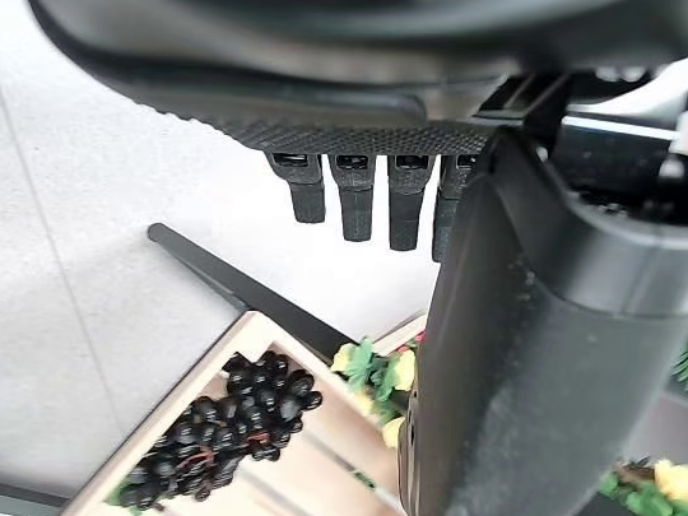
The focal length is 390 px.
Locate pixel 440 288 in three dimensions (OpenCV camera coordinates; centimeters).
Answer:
(2.0, 0.6, 7.6)

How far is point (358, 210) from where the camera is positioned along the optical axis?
15.9cm

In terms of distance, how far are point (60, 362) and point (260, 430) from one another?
1.507ft

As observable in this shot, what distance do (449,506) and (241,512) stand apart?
458 millimetres

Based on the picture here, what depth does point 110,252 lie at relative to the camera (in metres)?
0.653

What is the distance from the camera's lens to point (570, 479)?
0.185 feet

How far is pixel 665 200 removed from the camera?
0.054 metres

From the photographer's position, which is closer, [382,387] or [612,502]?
[612,502]

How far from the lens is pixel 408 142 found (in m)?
0.089

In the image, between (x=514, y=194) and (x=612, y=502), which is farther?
(x=612, y=502)

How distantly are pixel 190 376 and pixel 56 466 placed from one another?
22.66 inches

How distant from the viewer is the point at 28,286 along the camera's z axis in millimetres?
595

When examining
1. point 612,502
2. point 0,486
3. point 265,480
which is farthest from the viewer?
point 0,486

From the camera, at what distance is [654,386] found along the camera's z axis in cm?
4.7

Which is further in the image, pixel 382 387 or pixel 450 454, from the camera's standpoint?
pixel 382 387

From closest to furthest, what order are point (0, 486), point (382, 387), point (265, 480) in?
point (382, 387) → point (265, 480) → point (0, 486)

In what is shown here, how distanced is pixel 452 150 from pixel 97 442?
2.914 ft

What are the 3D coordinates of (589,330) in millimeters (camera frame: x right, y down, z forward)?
(30, 9, 45)

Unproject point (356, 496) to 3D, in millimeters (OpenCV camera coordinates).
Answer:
(16, 301, 478)

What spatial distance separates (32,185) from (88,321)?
0.229 metres

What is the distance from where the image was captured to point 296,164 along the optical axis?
12.4 centimetres

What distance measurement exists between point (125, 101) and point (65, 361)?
42.4 cm

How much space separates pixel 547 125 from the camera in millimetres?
57
